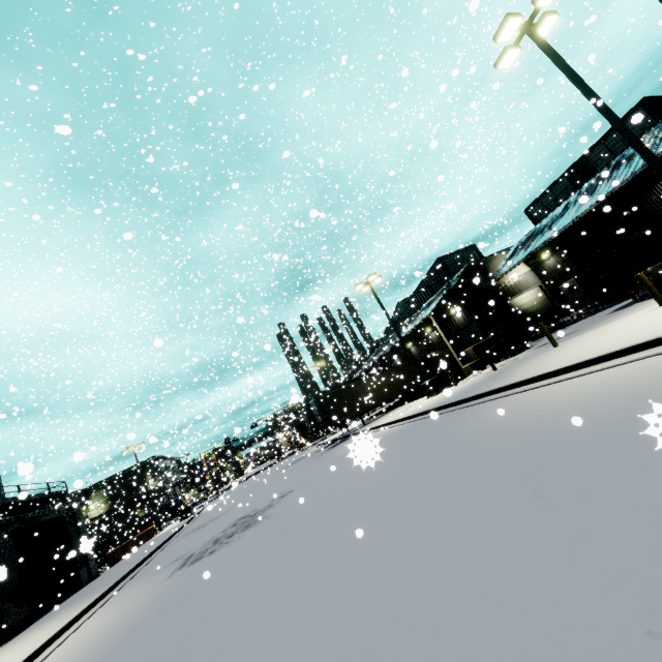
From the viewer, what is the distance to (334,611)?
12.3 feet

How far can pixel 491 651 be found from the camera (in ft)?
7.47

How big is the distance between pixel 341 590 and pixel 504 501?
91.6 inches

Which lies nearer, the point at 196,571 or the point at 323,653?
the point at 323,653

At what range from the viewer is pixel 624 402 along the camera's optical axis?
5254 millimetres

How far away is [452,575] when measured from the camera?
328cm

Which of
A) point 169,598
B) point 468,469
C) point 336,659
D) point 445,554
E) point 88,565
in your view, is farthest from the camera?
point 88,565

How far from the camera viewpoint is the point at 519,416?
7.66 meters

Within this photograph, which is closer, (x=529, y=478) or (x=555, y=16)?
(x=529, y=478)

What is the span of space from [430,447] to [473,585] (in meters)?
6.57

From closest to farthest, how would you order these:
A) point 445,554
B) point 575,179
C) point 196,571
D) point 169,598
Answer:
point 445,554 < point 169,598 < point 196,571 < point 575,179

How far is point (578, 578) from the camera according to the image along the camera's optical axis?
2.48m

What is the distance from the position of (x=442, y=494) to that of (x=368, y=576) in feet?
6.51

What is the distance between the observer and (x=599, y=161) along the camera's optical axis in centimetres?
2538

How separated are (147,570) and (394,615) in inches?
661

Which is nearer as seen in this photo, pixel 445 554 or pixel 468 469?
pixel 445 554

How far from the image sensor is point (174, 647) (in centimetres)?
516

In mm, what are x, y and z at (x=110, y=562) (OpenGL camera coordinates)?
(-15846, -16588, -23750)

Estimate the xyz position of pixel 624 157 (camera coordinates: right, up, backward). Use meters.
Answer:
(18.09, 10.69, -20.42)

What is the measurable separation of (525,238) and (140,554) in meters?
37.1

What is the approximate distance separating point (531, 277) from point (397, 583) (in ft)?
105

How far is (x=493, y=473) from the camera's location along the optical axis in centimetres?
525

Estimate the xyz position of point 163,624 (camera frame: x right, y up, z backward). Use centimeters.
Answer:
(-326, -573, -647)
